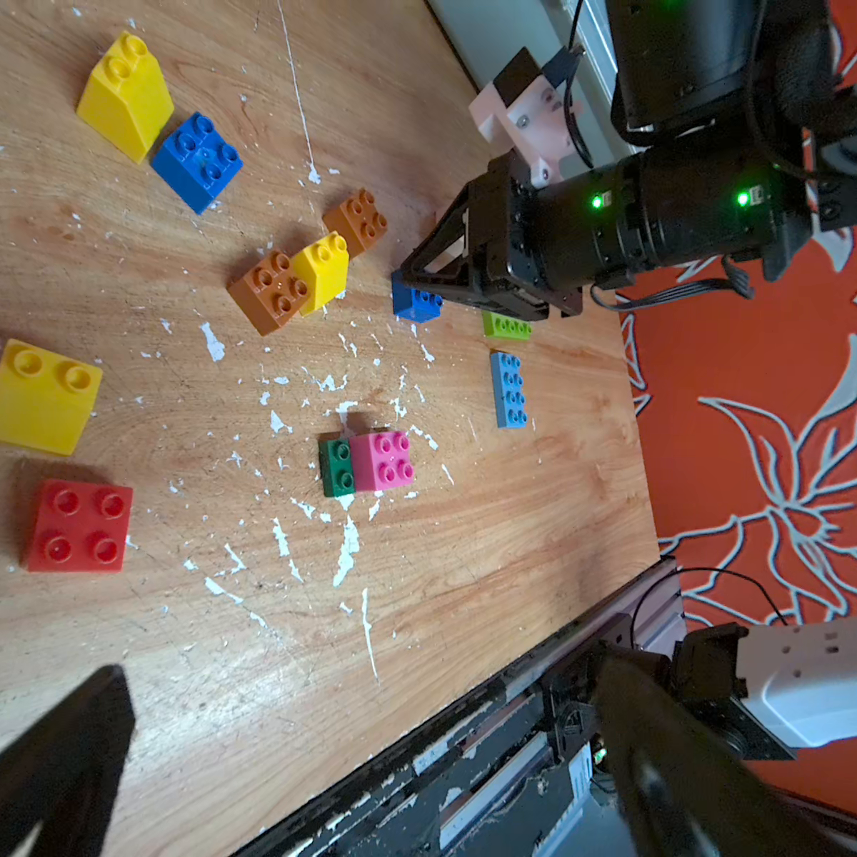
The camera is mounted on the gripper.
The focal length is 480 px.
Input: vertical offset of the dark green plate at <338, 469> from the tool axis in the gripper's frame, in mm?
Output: 68 mm down.
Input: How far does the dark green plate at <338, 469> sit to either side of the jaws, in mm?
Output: 13 mm to the left.
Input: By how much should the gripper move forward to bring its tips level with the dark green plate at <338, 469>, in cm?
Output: 17.8 cm.
